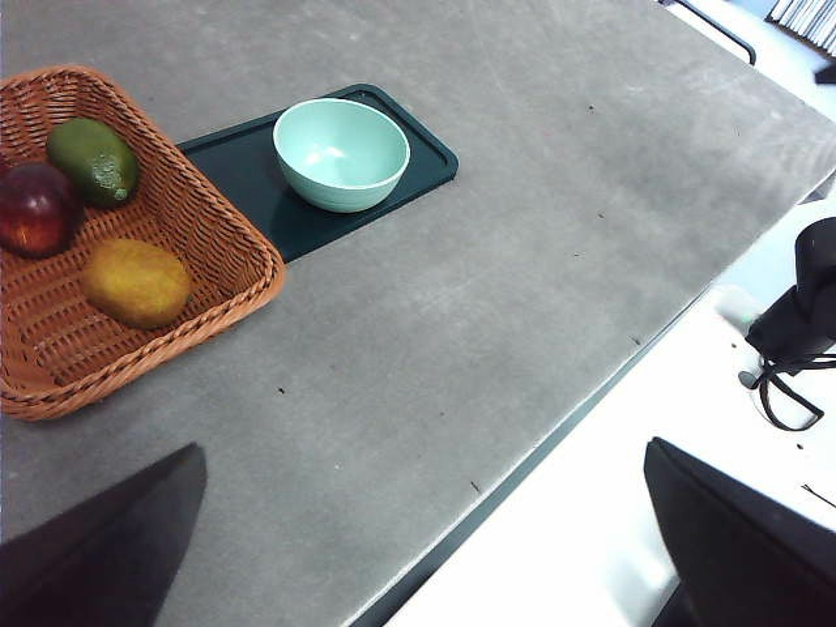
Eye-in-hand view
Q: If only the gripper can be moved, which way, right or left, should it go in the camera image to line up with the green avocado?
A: left
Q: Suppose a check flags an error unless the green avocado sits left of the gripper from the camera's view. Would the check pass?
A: yes
